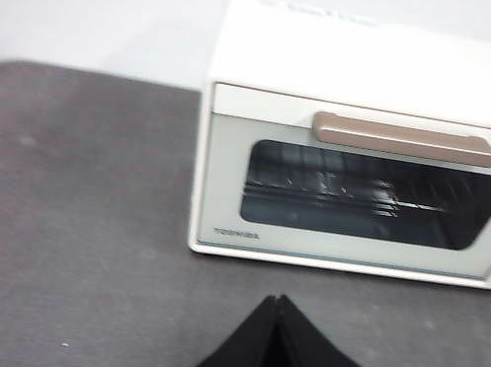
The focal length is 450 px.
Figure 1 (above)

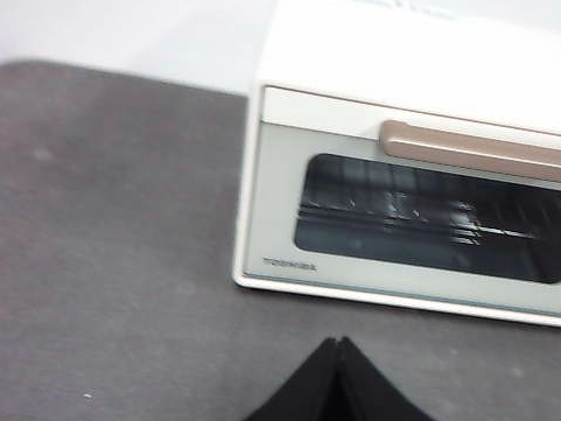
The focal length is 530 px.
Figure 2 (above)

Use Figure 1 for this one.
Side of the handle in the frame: right.
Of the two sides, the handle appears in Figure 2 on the right.
